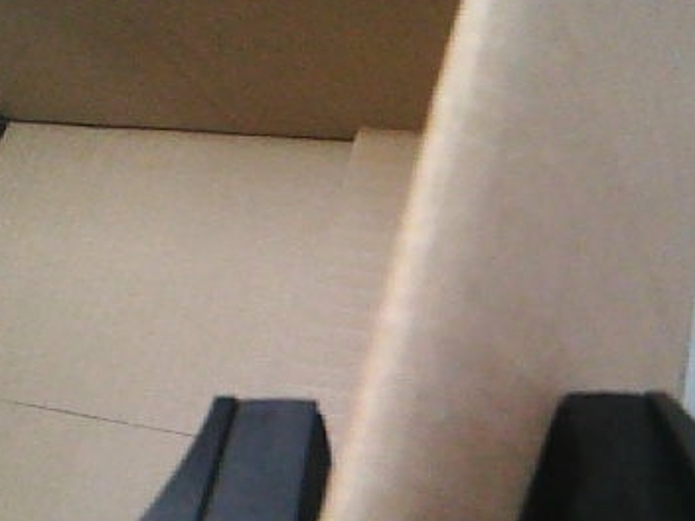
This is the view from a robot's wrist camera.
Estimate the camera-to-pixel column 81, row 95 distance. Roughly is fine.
Seen from the camera, pixel column 81, row 95 lies at a depth of 380 millimetres.
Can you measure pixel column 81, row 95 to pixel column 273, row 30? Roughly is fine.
As the crow flies, pixel column 81, row 95 to pixel column 273, row 30 is 109 millimetres.
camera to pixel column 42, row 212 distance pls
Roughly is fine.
The camera is separated from pixel column 42, row 212 by 411 millimetres.
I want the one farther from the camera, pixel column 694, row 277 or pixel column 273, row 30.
Looking at pixel column 694, row 277 and pixel column 273, row 30, the one further back is pixel column 273, row 30.
